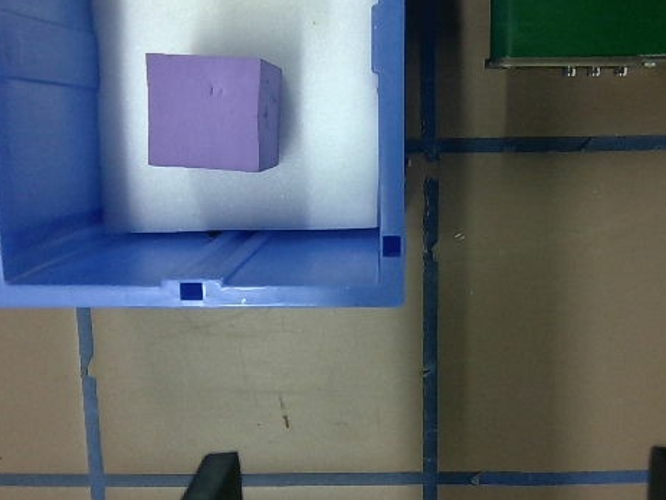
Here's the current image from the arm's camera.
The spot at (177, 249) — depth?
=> About 39.9 centimeters
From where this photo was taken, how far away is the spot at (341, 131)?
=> About 40.7 centimeters
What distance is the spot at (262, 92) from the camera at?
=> About 36.0 centimeters
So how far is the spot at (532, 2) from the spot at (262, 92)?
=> About 15.5 centimeters
